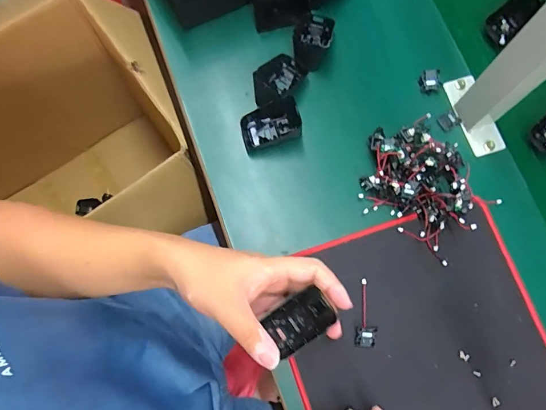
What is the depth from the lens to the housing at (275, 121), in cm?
45.9
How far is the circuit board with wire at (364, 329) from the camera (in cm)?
42.3
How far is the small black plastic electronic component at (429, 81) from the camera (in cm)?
48.0
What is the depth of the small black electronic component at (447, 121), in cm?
47.5
